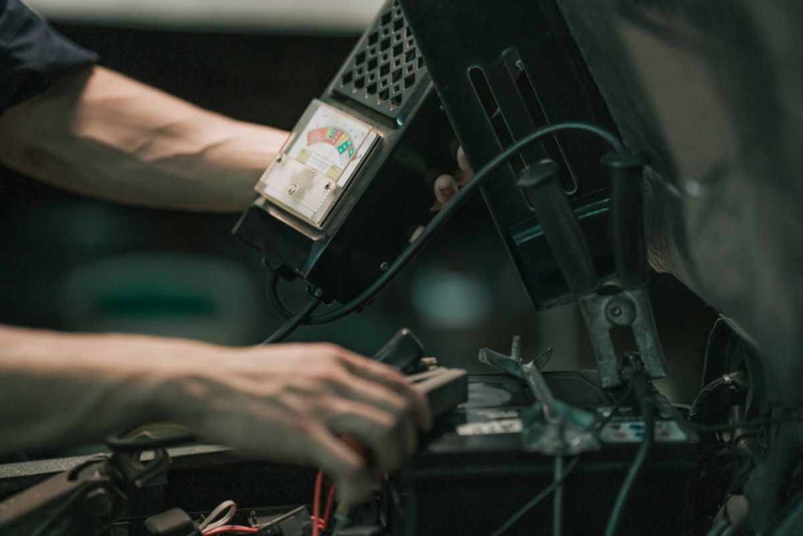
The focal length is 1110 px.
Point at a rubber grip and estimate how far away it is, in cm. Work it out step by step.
Location: (559, 228)
Edges: (530, 167), (589, 290)
Apparent size = √((589 − 530)² + (290 − 167)²) = 136 px
True size ≈ 8.9 cm
Depth = focal length × true size ÷ apparent size = 1110 × 8.9 ÷ 136 = 72.6 cm
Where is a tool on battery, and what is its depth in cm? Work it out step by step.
Location: (581, 262)
Edges: (553, 161), (649, 376)
Apparent size = √((649 − 553)² + (376 − 161)²) = 235 px
True size ≈ 15.3 cm
Depth = focal length × true size ÷ apparent size = 1110 × 15.3 ÷ 235 = 72.3 cm
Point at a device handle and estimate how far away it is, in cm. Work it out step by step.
Location: (628, 218)
Edges: (623, 154), (633, 287)
Apparent size = √((633 − 623)² + (287 − 154)²) = 133 px
True size ≈ 8.5 cm
Depth = focal length × true size ÷ apparent size = 1110 × 8.5 ÷ 133 = 70.9 cm
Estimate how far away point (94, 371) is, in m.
0.628
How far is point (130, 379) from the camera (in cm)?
62.8
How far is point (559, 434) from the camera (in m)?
0.662
